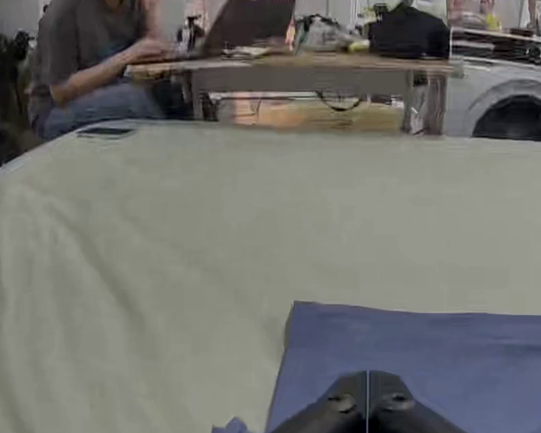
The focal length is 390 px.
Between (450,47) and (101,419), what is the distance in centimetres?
126.6

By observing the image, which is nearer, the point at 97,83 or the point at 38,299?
the point at 38,299

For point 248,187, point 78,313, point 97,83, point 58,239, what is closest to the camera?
point 78,313

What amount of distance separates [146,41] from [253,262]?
1020 millimetres

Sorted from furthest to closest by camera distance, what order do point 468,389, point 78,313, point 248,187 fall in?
point 248,187 → point 78,313 → point 468,389

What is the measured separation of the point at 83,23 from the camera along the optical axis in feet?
3.667

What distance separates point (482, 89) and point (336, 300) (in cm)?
107.4

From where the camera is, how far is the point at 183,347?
0.313 metres

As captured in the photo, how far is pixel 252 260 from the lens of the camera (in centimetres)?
42.4

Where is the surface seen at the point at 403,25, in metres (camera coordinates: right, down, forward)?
(0.386, -0.592, 1.040)

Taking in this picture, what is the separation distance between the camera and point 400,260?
40.4 cm

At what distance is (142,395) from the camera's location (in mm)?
270

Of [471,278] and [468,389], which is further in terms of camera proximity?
[471,278]

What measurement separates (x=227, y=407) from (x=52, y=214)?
0.436 meters

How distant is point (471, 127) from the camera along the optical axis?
1.159 metres

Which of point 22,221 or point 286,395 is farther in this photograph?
point 22,221

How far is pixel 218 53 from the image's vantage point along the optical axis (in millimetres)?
1076

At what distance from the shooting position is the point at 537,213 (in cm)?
47.2

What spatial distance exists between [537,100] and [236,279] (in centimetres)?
121.2

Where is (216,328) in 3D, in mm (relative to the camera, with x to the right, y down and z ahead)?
(-50, 97, 333)

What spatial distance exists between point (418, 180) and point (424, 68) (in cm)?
48.5

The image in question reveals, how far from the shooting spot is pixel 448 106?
114.3 centimetres

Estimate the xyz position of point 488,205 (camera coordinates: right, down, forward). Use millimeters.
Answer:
(319, -14, 507)
